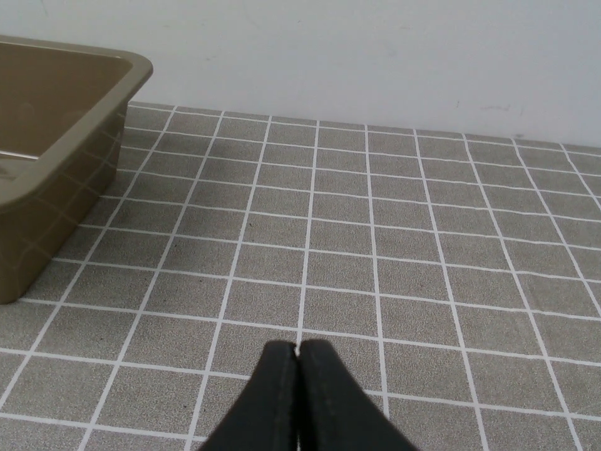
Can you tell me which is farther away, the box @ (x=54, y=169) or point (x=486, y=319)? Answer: point (x=486, y=319)
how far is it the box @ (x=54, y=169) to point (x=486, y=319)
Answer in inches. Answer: 10.6 in
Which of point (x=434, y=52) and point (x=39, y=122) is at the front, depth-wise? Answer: point (x=39, y=122)
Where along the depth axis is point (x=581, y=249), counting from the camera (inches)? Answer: 17.2 in
